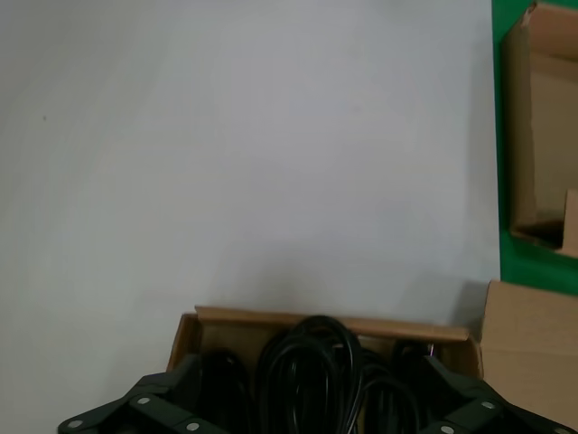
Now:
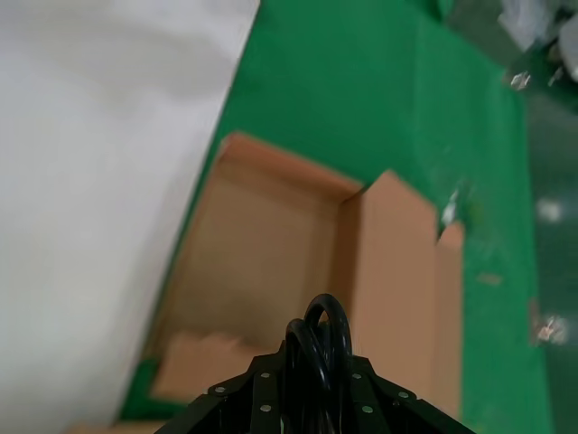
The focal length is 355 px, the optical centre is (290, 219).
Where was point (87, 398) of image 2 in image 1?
[467, 271]
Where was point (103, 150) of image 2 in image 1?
[405, 47]
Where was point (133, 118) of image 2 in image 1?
[418, 17]
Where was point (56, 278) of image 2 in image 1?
[408, 161]
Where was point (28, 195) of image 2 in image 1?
[363, 91]
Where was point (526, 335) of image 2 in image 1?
out of view
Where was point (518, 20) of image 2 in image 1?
out of view
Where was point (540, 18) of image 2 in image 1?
out of view
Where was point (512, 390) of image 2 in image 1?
out of view
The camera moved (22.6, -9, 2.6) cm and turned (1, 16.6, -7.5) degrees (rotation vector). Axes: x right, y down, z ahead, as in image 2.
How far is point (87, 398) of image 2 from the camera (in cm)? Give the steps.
In image 1: (467, 271)
Lens distortion: small
With the camera's turn undone = (467, 271) rotated by (-1, -16.6, 7.5) degrees = (345, 287)
Parallax in x = 345 − 87 = 258 px
Pixels from centre = 345 − 290 = 55 px
Depth = (focal length × move right − pixels from centre × move ahead) / parallax = (355 × 22.6 − 55 × 2.6) / 258 = (8023 − 143) / 258 = 7880 / 258 = 30.5 cm
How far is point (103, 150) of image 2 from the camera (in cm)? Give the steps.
In image 1: (405, 47)
Lens distortion: small
With the camera's turn undone = (405, 47) rotated by (-1, -16.6, 7.5) degrees = (318, 73)
Parallax in x = 318 − 103 = 215 px
Pixels from centre = 318 − 290 = 28 px
Depth = (focal length × move right − pixels from centre × move ahead) / parallax = (355 × 22.6 − 28 × 2.6) / 215 = (8023 − 72.8) / 215 = 7950.2 / 215 = 37.0 cm
